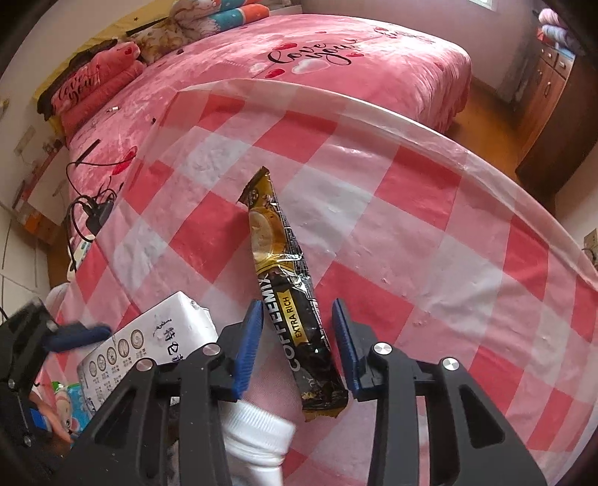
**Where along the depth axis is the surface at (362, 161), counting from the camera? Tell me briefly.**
About 165 mm from the camera.

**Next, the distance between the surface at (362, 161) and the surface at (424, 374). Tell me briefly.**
Best guess: 149 mm.

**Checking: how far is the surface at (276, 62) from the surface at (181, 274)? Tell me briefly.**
Best guess: 625 mm.

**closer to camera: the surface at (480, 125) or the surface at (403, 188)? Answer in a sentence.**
It looks like the surface at (403, 188) is nearer.

